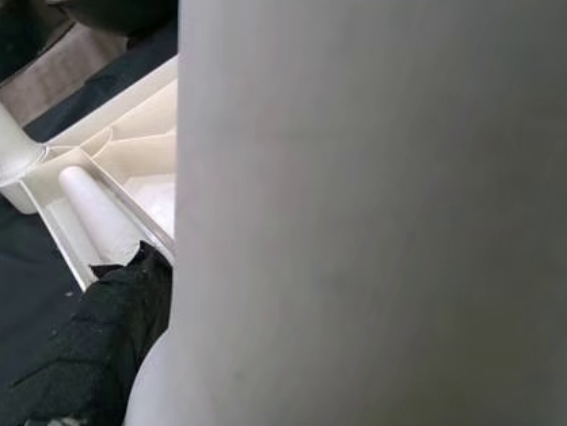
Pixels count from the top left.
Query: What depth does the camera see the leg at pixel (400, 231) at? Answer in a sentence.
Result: The depth is 5.2 cm.
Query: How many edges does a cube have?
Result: Twelve edges
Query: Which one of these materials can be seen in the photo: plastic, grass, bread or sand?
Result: Plastic
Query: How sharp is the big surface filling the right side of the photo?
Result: Blurry and out of focus
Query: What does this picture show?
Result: A large, smooth pale grey object blocks much of the view, with a white ribbed plastic piece and some black material behind it on the left.
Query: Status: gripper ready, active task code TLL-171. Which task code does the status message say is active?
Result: The active task code is TLL-171.
